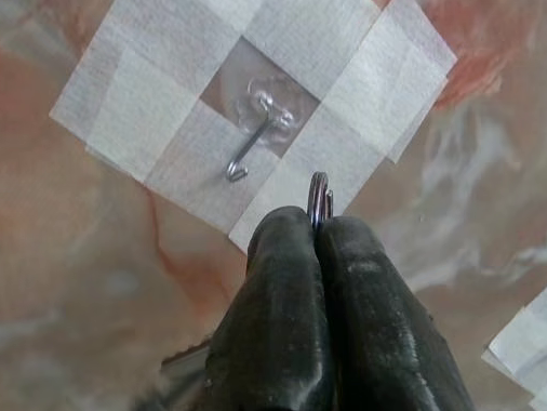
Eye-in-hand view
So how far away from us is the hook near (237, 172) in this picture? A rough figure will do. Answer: 6 in.
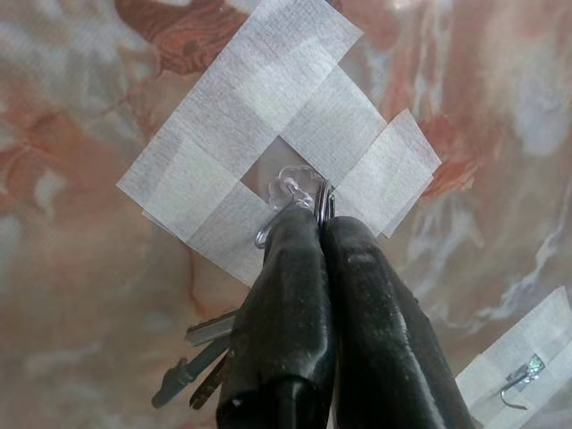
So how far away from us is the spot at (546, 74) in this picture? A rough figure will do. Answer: 6 in.
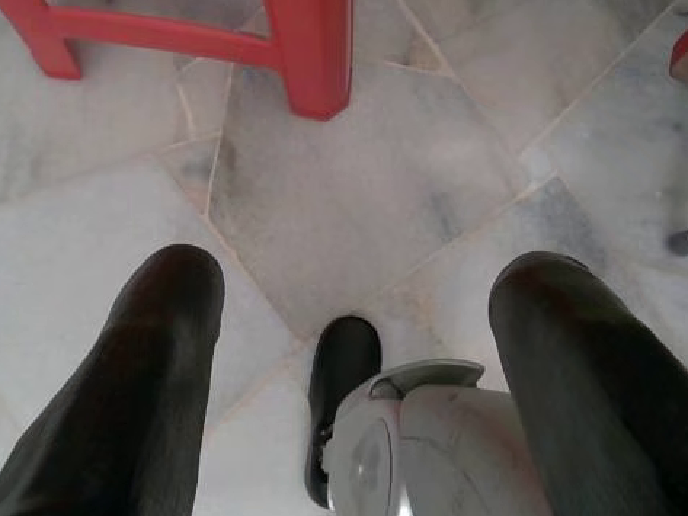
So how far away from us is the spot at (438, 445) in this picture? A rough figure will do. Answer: 8 in.
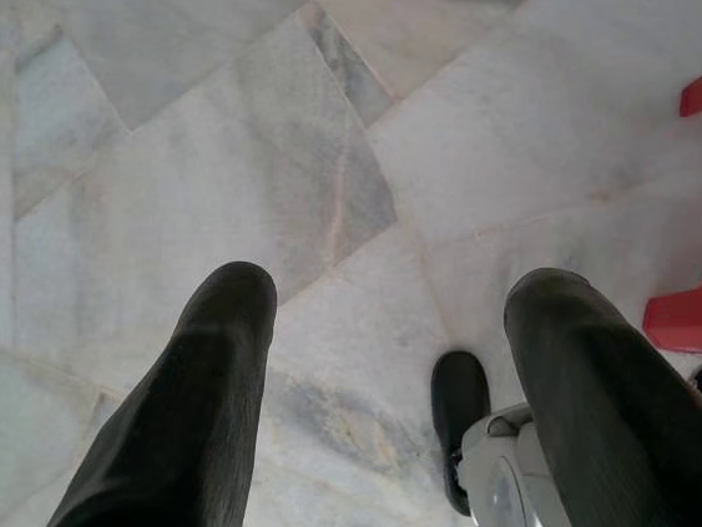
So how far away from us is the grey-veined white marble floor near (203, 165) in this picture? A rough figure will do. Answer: 28 in.
